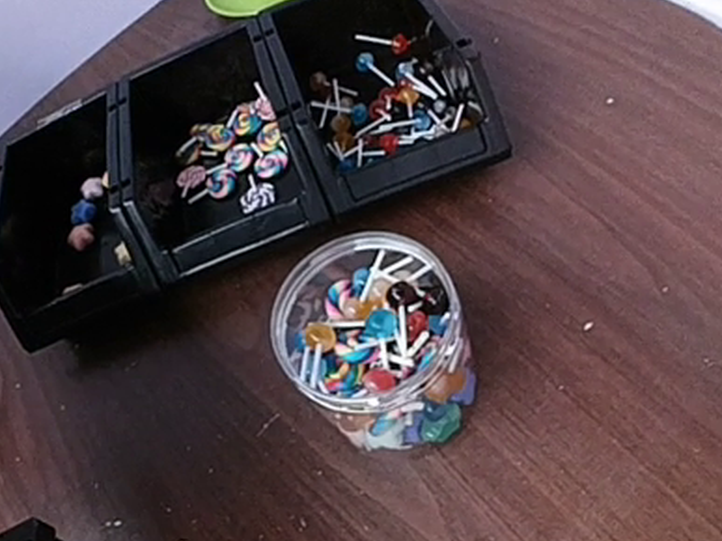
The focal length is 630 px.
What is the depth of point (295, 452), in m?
0.358
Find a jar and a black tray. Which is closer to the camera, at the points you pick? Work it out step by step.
Jar: at (278, 325), depth ≈ 29.3 cm
Black tray: at (68, 318), depth ≈ 41.9 cm
Compare the depths: 29.3 < 41.9
Closer to the camera: jar
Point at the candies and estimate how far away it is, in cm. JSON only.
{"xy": [366, 340], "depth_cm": 29.5}
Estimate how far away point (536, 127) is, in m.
0.420
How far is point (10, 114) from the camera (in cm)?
68.8
